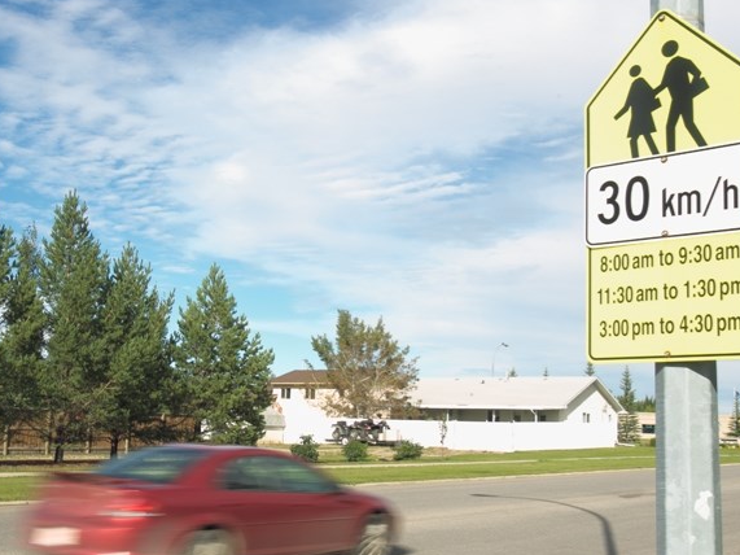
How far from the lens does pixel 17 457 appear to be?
34824 millimetres

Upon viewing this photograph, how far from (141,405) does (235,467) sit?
2609 cm

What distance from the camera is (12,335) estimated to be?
1175 inches

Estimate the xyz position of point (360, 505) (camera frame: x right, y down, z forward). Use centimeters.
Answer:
(-11, 276, 1067)

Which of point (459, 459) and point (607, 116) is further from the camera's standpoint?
point (459, 459)

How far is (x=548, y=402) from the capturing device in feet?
206

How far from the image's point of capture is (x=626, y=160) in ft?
10.3

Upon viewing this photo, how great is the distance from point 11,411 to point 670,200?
3153 centimetres

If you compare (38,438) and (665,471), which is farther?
(38,438)

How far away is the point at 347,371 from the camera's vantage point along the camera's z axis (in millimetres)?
65023

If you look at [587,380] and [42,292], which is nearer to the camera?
[42,292]

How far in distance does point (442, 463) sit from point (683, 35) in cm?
3370

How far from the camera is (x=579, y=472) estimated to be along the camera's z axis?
110 ft

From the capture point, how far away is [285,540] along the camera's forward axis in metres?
9.59

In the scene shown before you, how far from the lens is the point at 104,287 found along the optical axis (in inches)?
1346

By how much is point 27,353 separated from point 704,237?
3179 cm

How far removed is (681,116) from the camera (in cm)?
301

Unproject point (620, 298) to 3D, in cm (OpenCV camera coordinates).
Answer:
(85, 7, 307)

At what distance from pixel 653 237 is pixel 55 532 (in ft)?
23.5

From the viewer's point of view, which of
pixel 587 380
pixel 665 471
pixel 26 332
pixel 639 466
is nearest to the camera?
pixel 665 471

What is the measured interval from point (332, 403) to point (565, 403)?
16.8 meters

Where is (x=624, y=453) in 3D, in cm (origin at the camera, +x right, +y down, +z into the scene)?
(1539, 1068, 5452)

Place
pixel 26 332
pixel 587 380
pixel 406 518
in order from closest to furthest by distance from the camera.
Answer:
pixel 406 518, pixel 26 332, pixel 587 380
